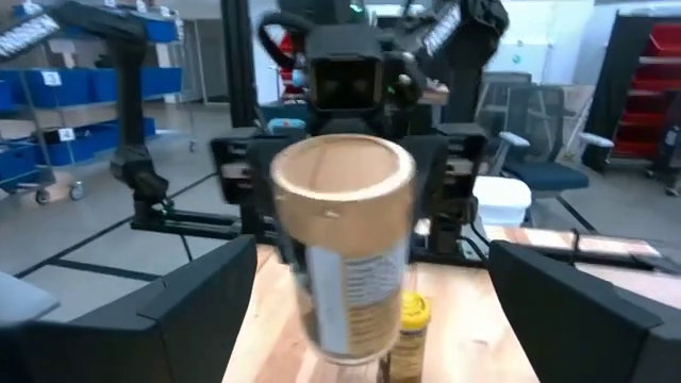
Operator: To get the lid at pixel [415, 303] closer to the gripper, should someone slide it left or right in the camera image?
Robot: left
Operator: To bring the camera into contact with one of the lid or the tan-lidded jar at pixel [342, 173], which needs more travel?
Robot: the lid
